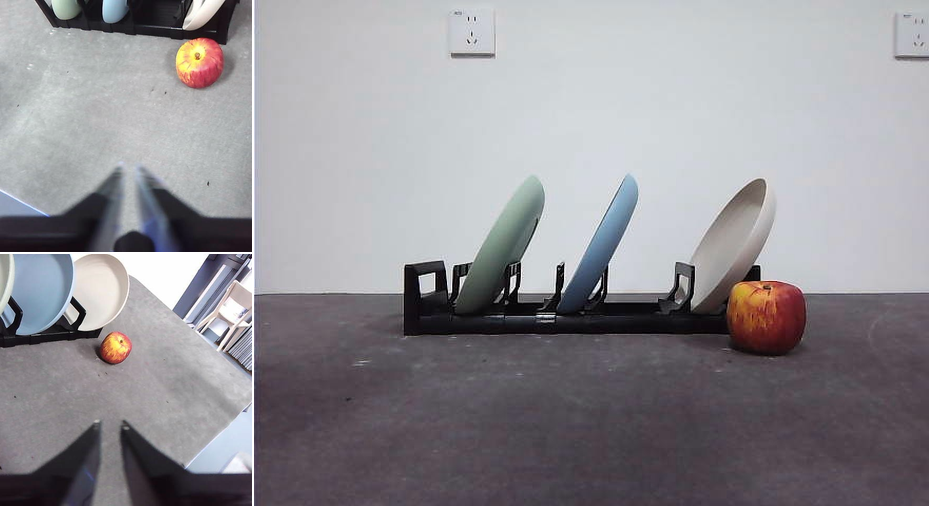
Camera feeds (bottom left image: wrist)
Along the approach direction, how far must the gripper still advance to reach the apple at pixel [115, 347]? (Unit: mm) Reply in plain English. It's 422 mm.
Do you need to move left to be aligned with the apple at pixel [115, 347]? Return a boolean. false
